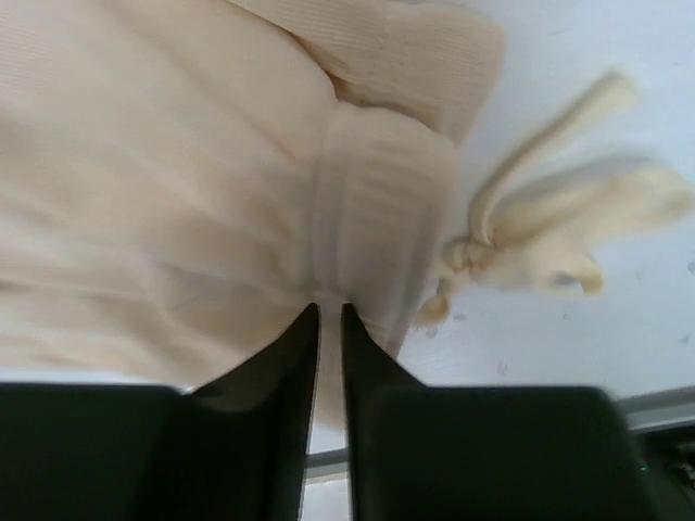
Operator: From the camera's point of view, is the point at <122, 160> or the point at <564, 280> farther away?
Robot: the point at <564, 280>
Operator: How far is the point at <621, 478> from me, looking through this camera in meters? No need to be exact.
Robot: about 0.03 m
Operator: Is it more than 0.22 m from the camera to the point at <610, 173>? True or false?
Robot: false
Operator: The point at <621, 478> to the point at <252, 140>, how far in meters? No need to be exact.
Robot: about 0.11 m
Operator: The point at <399, 261> is how far from the camera in meters? No need to be exact.
Robot: about 0.13 m
Operator: What's the range from the camera to the point at <254, 59> in meters? No need to be exact.
Robot: about 0.11 m
Operator: what depth is the point at <252, 140> at
Report lengths in meters. No need to be exact.
Robot: about 0.12 m
